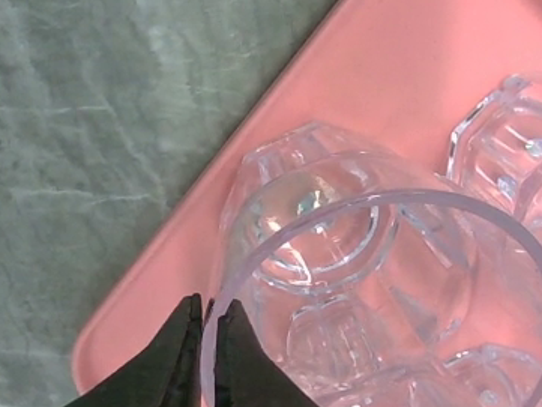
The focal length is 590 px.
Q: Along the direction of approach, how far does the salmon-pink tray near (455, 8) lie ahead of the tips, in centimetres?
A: approx. 9.9 cm
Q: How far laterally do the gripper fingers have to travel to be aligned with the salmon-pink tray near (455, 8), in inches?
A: 3.0 in right
